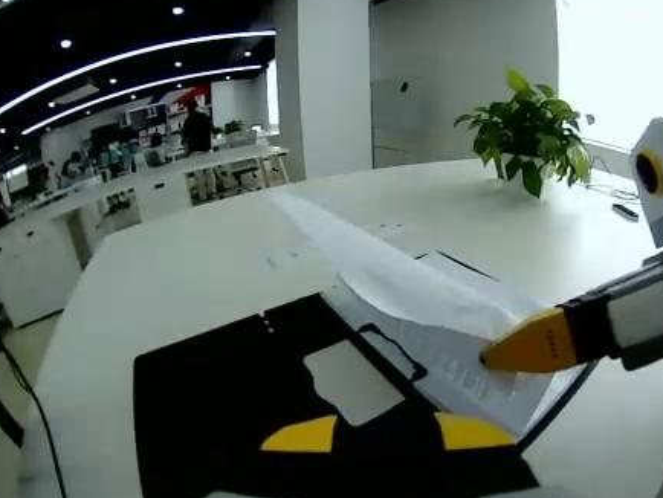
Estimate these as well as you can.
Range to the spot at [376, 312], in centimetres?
Close to 36.7 cm.
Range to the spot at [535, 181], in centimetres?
Close to 69.9 cm.
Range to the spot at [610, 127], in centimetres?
Close to 153.0 cm.
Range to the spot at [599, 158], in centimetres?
Close to 165.4 cm.
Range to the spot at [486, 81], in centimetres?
Close to 233.9 cm.
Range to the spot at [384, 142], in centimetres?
Close to 370.6 cm.
